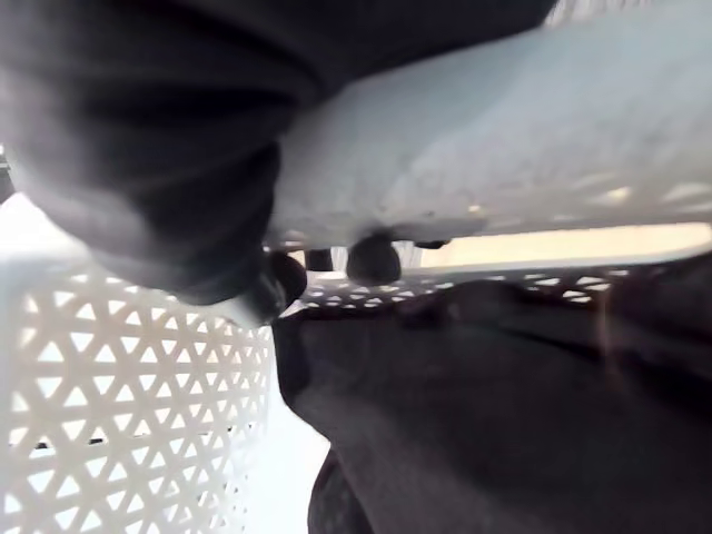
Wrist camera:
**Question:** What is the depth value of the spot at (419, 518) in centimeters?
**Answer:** 13.3 cm

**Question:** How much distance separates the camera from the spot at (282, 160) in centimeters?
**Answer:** 7.2 cm

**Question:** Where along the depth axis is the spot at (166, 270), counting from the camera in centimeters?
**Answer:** 6.2 cm

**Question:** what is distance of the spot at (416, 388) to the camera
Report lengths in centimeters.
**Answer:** 14.3 cm

